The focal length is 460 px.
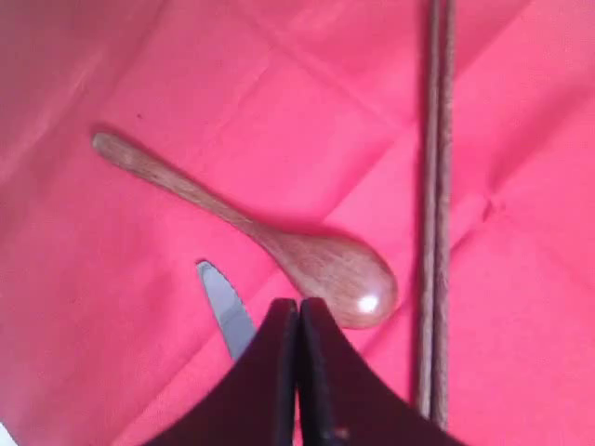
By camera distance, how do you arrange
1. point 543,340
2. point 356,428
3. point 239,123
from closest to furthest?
point 356,428 → point 543,340 → point 239,123

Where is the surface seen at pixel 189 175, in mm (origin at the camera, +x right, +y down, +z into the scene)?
(-57, -16, 244)

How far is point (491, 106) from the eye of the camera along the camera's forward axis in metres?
0.21

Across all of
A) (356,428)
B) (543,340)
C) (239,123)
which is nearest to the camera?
(356,428)

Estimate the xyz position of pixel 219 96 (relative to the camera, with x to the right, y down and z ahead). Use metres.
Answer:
(-0.040, -0.057, 0.242)

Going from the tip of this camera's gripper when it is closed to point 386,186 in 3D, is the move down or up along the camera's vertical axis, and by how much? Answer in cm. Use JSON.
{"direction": "up", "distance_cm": 4.1}

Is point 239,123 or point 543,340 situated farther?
point 239,123

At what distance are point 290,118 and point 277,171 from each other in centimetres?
2.8

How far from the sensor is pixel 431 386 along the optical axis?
0.21m

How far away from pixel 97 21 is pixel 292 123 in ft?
0.43

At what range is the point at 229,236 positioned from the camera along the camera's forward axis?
0.777 feet

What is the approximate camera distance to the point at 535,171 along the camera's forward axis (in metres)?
0.21

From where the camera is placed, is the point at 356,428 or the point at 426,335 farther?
the point at 426,335

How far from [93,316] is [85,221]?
0.05m

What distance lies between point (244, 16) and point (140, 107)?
7.4 centimetres

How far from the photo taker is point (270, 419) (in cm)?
6.6

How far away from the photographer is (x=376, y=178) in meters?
0.22

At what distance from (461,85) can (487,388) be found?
139 mm

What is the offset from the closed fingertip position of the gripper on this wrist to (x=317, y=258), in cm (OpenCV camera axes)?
(1.1, -0.5, 10.2)

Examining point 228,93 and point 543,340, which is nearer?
point 543,340

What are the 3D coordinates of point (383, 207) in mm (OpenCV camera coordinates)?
(42, 2, 221)

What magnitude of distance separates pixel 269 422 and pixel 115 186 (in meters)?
0.21

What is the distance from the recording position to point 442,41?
0.717ft

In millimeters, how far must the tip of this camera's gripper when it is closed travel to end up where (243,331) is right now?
119

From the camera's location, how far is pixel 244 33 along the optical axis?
24.0cm

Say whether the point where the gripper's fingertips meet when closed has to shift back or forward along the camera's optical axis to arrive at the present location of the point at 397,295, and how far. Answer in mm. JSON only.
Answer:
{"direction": "forward", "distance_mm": 98}

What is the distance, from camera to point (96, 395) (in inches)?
9.74
